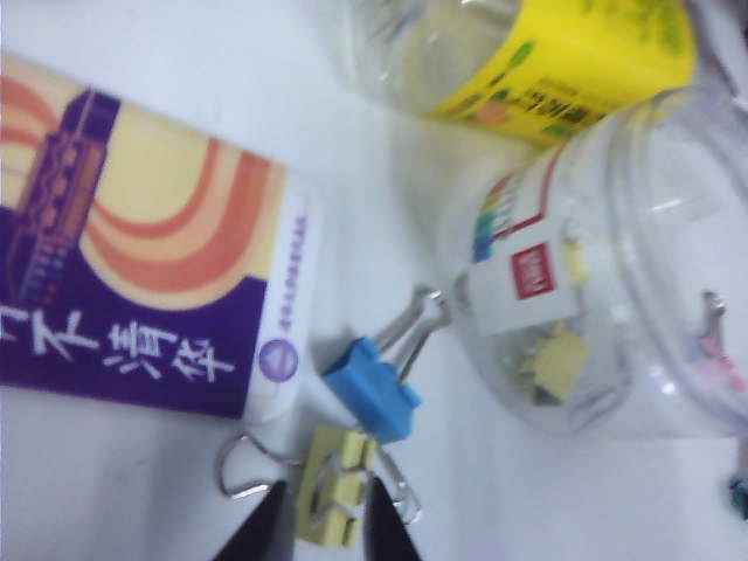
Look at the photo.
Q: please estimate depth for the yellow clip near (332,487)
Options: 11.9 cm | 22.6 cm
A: 11.9 cm
